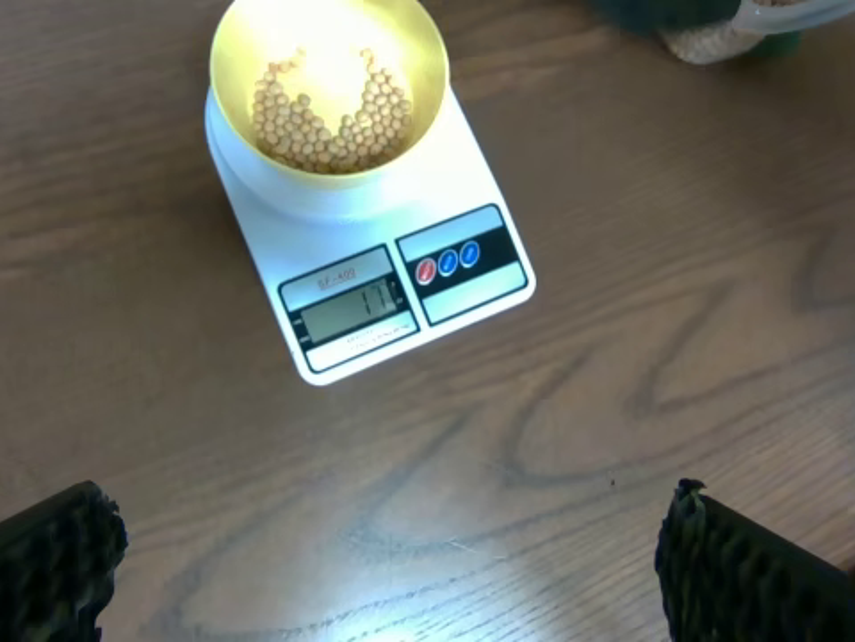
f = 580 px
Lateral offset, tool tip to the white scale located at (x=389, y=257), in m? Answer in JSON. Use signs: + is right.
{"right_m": -0.004}
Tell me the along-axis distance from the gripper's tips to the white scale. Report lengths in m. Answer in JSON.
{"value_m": 0.249}
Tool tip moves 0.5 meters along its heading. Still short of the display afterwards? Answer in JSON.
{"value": false}
